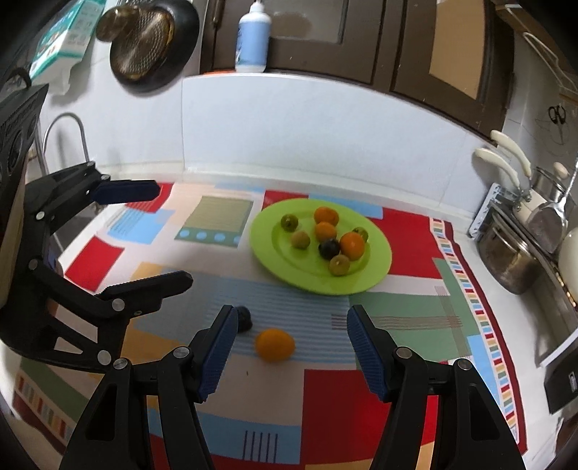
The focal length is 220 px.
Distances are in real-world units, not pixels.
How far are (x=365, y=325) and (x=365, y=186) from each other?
38.6cm

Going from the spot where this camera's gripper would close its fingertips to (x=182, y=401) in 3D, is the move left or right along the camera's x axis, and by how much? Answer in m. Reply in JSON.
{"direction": "left", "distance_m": 0.035}

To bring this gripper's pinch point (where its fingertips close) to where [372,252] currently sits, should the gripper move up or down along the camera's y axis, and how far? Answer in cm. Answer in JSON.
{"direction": "up", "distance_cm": 3.1}

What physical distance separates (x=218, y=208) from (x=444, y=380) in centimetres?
40.3

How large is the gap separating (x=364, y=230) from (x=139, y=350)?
1.142ft

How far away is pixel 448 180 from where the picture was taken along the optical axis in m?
0.395

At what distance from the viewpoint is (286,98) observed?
0.327 metres

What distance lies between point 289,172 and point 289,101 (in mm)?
143

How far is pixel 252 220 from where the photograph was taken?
375 mm

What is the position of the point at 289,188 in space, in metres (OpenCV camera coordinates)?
(-0.007, -0.119, 0.429)

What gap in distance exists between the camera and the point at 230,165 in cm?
41.7

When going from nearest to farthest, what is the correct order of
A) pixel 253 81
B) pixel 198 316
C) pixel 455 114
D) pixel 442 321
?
1. pixel 198 316
2. pixel 442 321
3. pixel 253 81
4. pixel 455 114

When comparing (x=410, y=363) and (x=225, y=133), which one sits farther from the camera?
(x=225, y=133)

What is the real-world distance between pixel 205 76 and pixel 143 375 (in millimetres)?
447

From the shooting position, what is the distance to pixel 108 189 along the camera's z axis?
11.6 cm

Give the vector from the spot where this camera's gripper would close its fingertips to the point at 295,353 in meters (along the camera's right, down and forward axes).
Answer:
(0.002, 0.070, 0.082)

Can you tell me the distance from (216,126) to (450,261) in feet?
1.732

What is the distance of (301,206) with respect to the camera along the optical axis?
1.301 feet

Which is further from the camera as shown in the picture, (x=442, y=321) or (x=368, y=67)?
(x=368, y=67)

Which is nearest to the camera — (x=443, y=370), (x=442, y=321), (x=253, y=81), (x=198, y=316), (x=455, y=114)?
(x=443, y=370)

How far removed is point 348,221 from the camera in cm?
38.5

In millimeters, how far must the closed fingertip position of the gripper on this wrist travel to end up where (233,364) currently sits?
115

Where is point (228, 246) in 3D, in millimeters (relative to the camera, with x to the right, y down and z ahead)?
(-95, -3, 319)

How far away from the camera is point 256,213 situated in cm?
39.0

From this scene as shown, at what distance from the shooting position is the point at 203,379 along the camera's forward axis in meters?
0.066

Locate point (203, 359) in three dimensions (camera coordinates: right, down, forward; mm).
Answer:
(-34, 42, 73)
